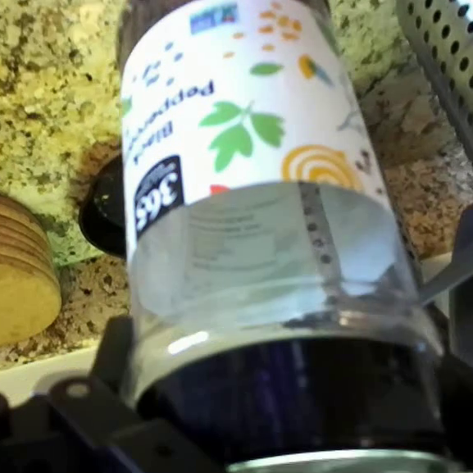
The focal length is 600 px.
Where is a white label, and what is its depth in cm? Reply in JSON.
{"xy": [241, 109], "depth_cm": 14.5}
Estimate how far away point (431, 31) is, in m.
0.397
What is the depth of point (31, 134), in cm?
50.8
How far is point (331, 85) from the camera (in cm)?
15.7
